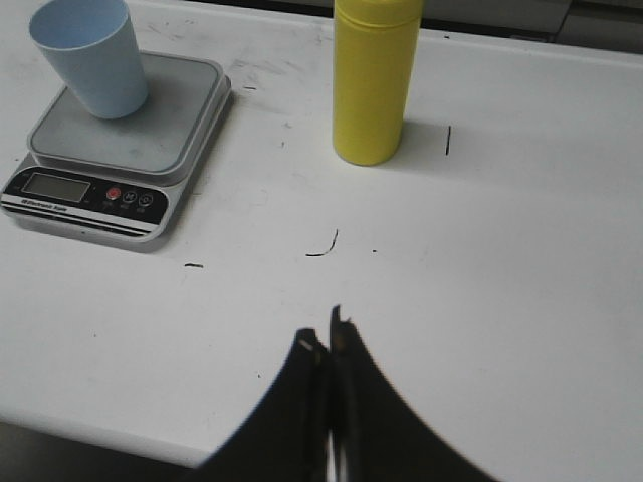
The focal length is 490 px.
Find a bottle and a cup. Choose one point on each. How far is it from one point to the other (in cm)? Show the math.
Bottle: pixel (374, 81), depth: about 37.3 cm
Cup: pixel (89, 56), depth: about 37.1 cm
Difference in the image plane: about 21.3 cm
Depth difference = 37.3 - 37.1 = 0.2 cm
Total distance = sqrt(difference in the image plane^2 + depth difference^2) = sqrt(21.3^2 + 0.2^2) = 21.3 cm
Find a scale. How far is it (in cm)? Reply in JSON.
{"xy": [116, 152], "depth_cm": 42.2}
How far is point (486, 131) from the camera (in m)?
0.482
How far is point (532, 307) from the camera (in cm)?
38.0
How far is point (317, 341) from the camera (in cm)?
10.3
